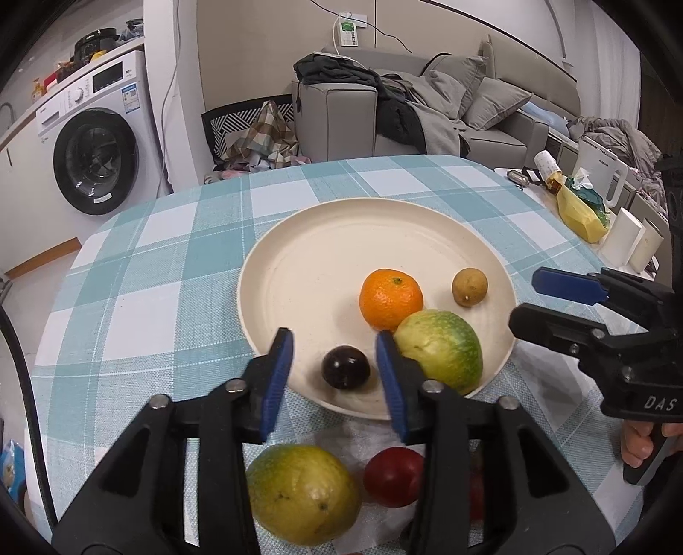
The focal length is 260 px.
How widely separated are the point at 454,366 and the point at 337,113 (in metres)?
0.856

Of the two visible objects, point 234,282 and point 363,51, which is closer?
point 234,282

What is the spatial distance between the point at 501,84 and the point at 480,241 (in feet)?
4.771

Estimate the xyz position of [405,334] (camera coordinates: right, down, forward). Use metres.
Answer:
(0.034, 0.032, 0.119)

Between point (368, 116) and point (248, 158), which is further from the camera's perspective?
point (248, 158)

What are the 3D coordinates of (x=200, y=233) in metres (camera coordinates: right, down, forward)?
(-0.143, -0.036, 0.253)

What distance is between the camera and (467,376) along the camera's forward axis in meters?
0.104

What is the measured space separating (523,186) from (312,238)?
0.675 metres

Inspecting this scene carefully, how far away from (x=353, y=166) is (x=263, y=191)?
0.470 feet

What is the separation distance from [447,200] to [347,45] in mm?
1400

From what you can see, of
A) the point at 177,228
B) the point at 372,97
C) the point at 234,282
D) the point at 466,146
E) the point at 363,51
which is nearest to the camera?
the point at 234,282

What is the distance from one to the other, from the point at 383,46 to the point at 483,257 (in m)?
1.636

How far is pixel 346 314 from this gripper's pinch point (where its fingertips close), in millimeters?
48

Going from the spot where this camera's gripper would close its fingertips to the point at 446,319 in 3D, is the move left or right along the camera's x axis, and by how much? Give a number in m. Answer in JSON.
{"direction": "right", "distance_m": 0.054}

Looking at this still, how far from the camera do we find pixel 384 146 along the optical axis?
88.7cm

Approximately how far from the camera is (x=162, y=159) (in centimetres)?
85.7

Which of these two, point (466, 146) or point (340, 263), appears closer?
point (340, 263)

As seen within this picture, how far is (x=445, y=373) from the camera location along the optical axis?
103 mm

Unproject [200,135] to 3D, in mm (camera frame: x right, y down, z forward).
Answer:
(-672, -659, 1076)

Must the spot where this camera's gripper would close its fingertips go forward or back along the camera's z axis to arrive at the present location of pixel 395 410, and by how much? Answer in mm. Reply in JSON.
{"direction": "back", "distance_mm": 55}

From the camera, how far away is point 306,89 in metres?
0.884

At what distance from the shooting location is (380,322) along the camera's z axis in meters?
0.151

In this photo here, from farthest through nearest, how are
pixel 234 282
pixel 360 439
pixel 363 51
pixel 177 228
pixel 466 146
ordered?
pixel 363 51
pixel 466 146
pixel 177 228
pixel 234 282
pixel 360 439

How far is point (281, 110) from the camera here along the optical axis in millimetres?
1298

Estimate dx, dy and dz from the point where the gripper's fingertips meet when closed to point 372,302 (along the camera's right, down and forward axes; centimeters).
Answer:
(2.2, -1.4, 1.9)

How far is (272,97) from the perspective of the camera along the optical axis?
123.8 centimetres

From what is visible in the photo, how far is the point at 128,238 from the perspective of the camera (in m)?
0.253
